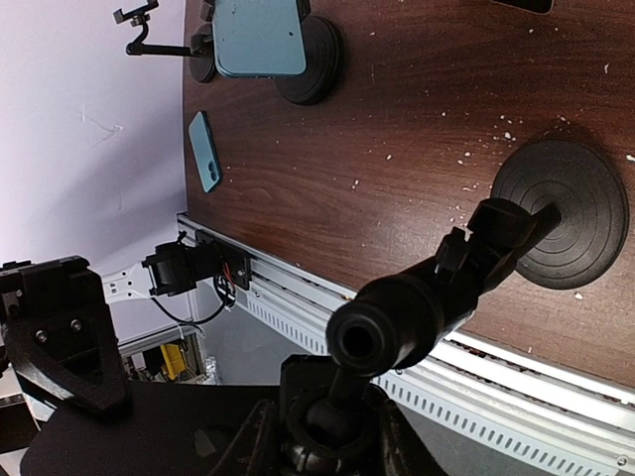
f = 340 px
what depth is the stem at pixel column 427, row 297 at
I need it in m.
Depth: 0.080 meters.
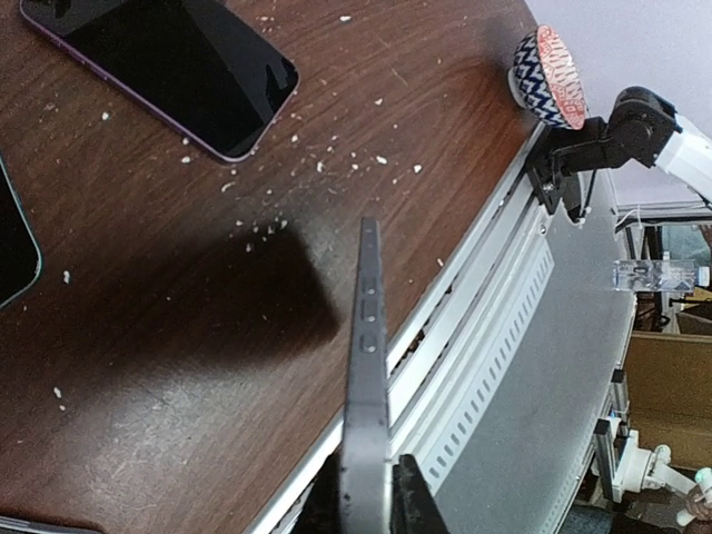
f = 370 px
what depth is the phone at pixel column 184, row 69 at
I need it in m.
Depth: 0.146 meters.
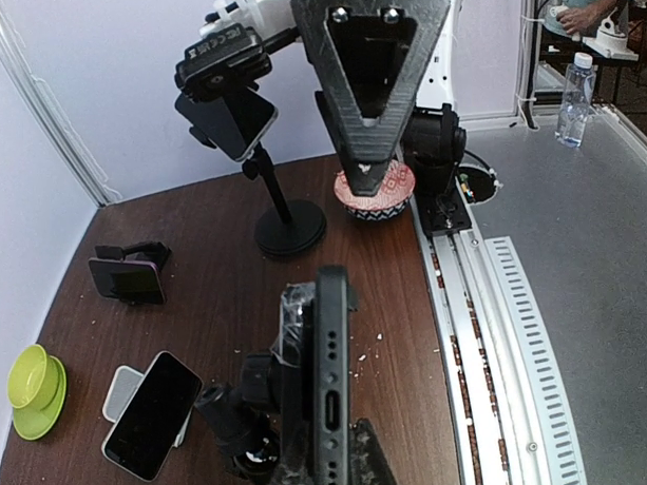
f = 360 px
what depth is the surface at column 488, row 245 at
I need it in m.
Depth: 0.452 meters.
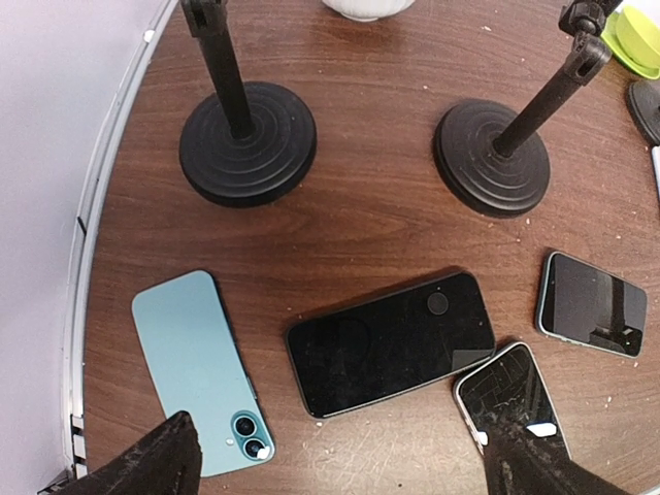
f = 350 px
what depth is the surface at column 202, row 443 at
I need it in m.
Depth: 0.212 meters.
